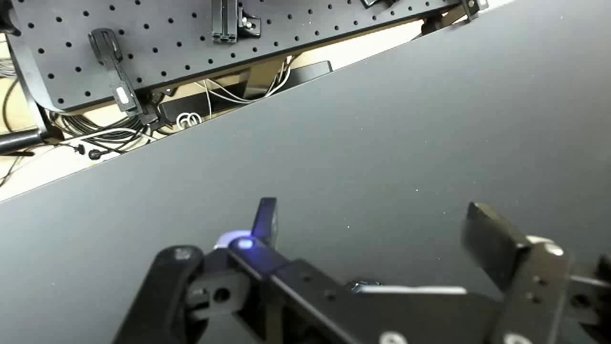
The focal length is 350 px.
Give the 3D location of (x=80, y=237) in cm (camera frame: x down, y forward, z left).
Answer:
(8.0, 43.7, 28.2)

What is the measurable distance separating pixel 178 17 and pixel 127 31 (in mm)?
67

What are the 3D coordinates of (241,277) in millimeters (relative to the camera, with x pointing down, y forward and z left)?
(32, 110, 20)

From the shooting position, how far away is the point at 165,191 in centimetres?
45.8

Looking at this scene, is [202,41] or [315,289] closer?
[315,289]

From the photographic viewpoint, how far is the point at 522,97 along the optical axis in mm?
579

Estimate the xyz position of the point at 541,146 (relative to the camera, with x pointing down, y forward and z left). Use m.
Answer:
(-0.045, 0.588, -0.393)

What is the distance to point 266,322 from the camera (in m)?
0.100

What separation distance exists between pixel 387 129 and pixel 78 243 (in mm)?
443

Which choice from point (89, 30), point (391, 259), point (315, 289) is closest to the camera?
point (315, 289)

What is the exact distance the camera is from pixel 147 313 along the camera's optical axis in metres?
0.084

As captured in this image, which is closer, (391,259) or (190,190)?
(190,190)

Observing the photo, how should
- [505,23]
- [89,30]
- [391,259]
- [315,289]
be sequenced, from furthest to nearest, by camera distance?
1. [505,23]
2. [391,259]
3. [89,30]
4. [315,289]

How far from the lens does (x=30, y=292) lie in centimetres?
42.6

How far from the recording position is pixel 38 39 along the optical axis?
422 millimetres

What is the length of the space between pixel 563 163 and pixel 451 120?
0.228m

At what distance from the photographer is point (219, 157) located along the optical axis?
473 millimetres

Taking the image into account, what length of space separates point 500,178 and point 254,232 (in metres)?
0.555

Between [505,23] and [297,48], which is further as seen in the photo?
[505,23]

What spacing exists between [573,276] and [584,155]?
643 mm

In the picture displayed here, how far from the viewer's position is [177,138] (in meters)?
0.462

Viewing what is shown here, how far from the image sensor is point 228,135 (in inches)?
18.72

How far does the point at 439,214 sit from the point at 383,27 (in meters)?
0.319
